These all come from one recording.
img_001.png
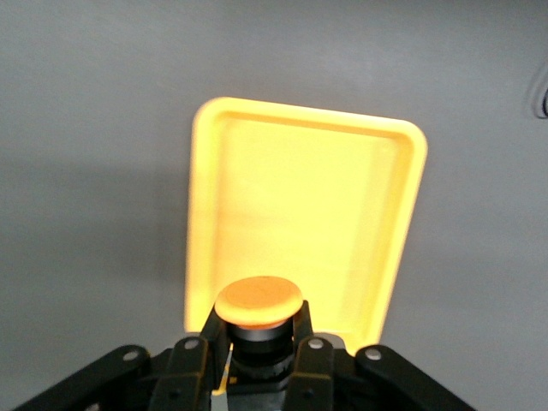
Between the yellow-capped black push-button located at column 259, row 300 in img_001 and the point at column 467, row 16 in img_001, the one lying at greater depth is the point at column 467, row 16 in img_001.
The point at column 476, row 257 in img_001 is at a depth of 46 centimeters.
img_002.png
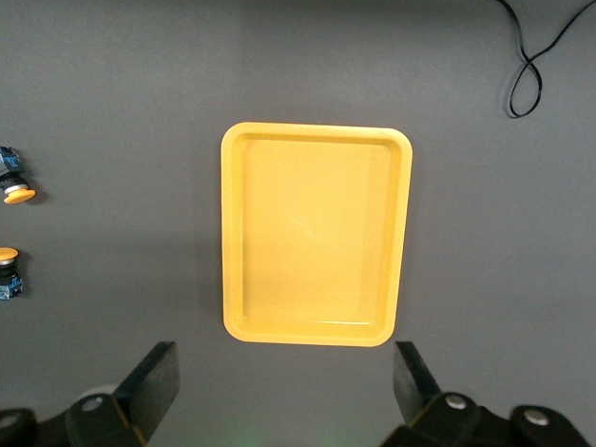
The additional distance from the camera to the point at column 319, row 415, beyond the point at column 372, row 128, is 13 centimeters.
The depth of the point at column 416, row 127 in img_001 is 37 centimeters.
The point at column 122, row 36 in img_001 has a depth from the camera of 36 centimeters.
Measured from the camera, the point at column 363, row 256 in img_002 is 57 centimeters away.
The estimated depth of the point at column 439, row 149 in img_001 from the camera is 41 centimeters.
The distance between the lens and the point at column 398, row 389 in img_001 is 9 centimeters.
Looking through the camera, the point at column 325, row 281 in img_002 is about 58 centimeters away.
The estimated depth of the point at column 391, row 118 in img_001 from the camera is 39 centimeters.
